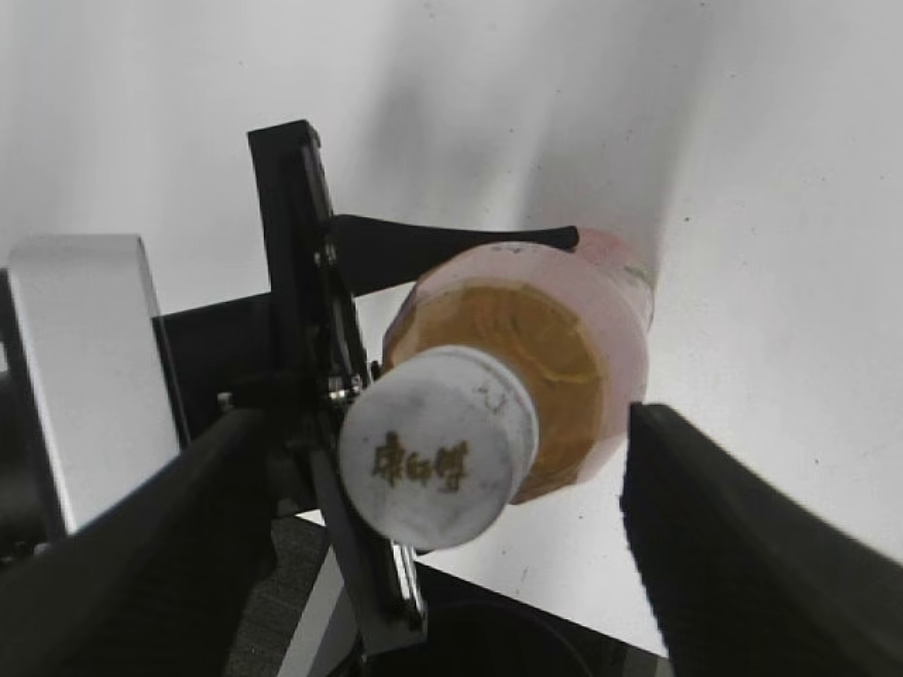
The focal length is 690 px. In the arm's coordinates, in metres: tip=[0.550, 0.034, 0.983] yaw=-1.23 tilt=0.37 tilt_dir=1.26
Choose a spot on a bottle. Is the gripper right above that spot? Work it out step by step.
Bottle: pixel (449, 408)
Where the gripper would land: (448, 457)
Error right in the image ≈ 0.002 m
Error up in the image ≈ 0.013 m
Image right, in the arm's axes = (cos(yaw), sin(yaw)) = (cos(-1.23), sin(-1.23)) = (0.334, -0.942)
Image up, in the arm's axes = (-sin(yaw), cos(yaw)) = (0.942, 0.334)
Move = error right × image right + error up × image up = 0.002 × (0.334, -0.942) + 0.013 × (0.942, 0.334) = (0.013, 0.002) m
New position = tip + move = (0.550, 0.034) + (0.013, 0.002) = (0.563, 0.036) m
Length of the move = √(0.013² + 0.002²) = 0.013 m
Lined up (within 0.02 m)? 0.013 < 0.02, so yes
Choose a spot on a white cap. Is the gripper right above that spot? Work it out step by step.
White cap: pixel (440, 437)
Where the gripper would land: (448, 457)
Error right in the image ≈ 0.002 m
Error up in the image ≈ 0.008 m
Image right, in the arm's axes = (cos(yaw), sin(yaw)) = (cos(-1.23), sin(-1.23)) = (0.334, -0.942)
Image up, in the arm's axes = (-sin(yaw), cos(yaw)) = (0.942, 0.334)
Move = error right × image right + error up × image up = 0.002 × (0.334, -0.942) + 0.008 × (0.942, 0.334) = (0.008, 0.001) m
New position = tip + move = (0.550, 0.034) + (0.008, 0.001) = (0.558, 0.035) m
Length of the move = √(0.008² + 0.001²) = 0.008 m
Lined up (within 0.02 m)? 0.008 < 0.02, so yes
